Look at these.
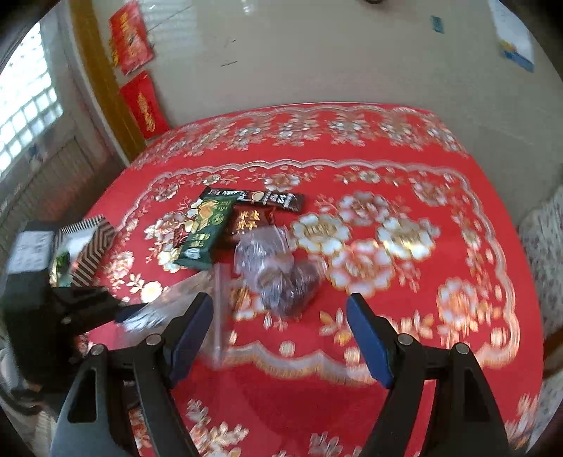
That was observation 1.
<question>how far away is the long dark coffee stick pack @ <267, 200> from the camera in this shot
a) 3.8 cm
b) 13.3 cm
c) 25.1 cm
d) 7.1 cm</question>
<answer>c)</answer>
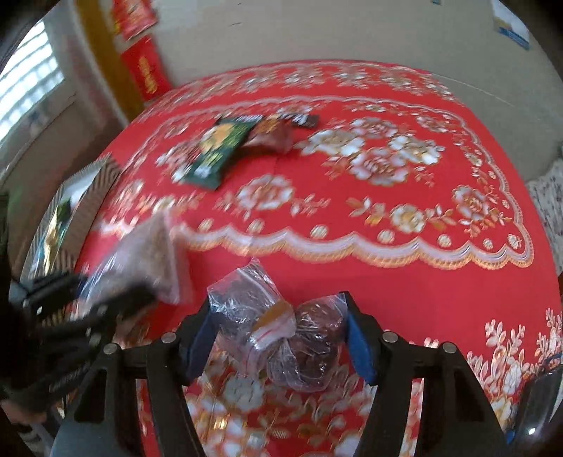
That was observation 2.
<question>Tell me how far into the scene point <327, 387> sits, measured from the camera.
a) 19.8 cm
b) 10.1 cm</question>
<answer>b)</answer>
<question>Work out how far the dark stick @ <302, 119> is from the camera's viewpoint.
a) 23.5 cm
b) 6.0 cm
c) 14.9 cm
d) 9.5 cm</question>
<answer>a)</answer>
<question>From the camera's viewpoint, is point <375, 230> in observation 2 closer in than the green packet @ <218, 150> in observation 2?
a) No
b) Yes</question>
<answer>b)</answer>
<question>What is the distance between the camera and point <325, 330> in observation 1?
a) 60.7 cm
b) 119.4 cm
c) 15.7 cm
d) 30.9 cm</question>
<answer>c)</answer>
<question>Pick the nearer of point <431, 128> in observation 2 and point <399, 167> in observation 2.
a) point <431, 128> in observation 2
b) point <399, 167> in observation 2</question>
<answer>b)</answer>
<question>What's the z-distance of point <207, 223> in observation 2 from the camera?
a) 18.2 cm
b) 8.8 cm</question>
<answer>a)</answer>
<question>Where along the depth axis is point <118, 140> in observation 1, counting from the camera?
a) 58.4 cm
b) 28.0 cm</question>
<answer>a)</answer>
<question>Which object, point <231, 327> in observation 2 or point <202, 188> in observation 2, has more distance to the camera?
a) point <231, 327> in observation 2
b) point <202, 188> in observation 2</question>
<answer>b)</answer>
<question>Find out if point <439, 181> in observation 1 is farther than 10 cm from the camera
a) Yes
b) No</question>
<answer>a)</answer>
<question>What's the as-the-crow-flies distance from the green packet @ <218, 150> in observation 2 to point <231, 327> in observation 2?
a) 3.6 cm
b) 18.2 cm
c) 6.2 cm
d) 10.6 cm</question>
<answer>b)</answer>
